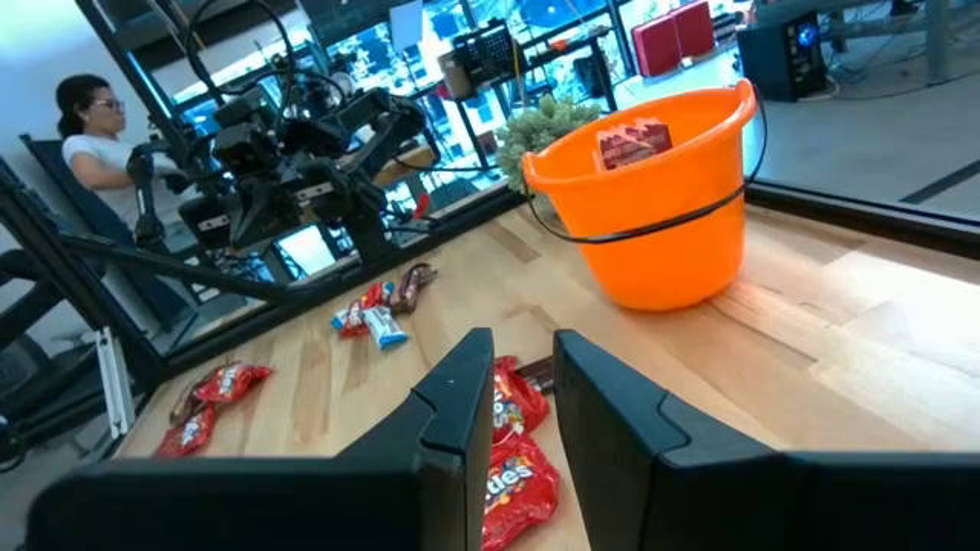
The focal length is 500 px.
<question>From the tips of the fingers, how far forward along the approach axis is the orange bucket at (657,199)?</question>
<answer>0.217 meters.</answer>
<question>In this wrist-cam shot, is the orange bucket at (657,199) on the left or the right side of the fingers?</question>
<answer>Right.</answer>
